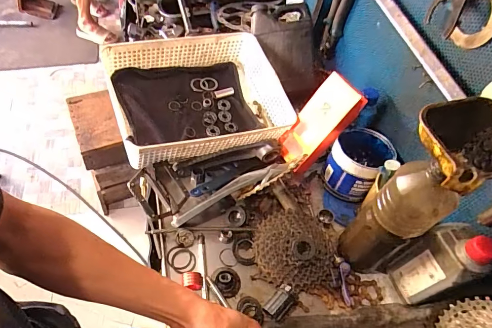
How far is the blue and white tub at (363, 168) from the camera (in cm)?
63.9
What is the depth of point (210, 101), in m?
0.639
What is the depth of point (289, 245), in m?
0.546
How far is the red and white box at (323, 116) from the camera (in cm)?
64.8
